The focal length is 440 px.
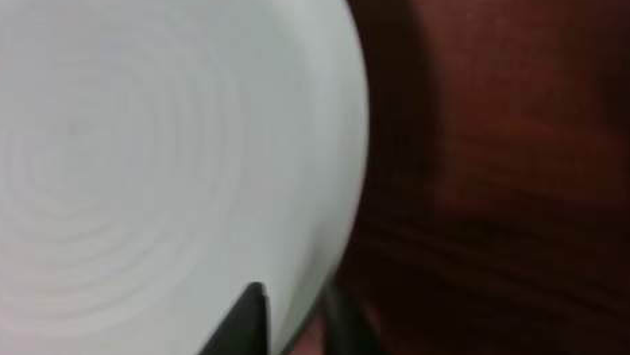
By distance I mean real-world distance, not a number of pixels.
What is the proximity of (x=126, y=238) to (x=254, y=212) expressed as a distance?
4.5 cm

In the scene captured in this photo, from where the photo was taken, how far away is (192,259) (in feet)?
0.461

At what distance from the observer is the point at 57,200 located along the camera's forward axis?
151mm

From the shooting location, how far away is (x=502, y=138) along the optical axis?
140 millimetres

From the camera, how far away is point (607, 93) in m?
0.137

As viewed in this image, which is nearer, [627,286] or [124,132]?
[627,286]

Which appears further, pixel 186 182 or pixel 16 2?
pixel 16 2

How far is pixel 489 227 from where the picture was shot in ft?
0.441

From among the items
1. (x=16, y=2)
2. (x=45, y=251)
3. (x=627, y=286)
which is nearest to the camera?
(x=627, y=286)

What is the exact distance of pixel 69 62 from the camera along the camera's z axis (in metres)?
0.161

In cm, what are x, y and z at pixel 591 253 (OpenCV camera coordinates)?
(7.8, 2.1, 12.8)

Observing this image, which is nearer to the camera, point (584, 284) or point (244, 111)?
point (584, 284)

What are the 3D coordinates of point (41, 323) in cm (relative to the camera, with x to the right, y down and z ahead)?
(-9.2, 4.9, 14.2)

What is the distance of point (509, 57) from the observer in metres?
0.145

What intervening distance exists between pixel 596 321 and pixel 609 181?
0.040m

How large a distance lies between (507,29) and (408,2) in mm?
35

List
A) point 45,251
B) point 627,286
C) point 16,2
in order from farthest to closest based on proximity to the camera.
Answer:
point 16,2
point 45,251
point 627,286

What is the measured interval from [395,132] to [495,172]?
33mm

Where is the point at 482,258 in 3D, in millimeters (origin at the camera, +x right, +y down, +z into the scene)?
(49, 24, 133)

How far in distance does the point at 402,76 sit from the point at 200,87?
0.071 metres

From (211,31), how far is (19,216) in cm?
9.6

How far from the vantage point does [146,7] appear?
162 mm

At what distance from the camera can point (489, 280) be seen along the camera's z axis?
0.431 feet
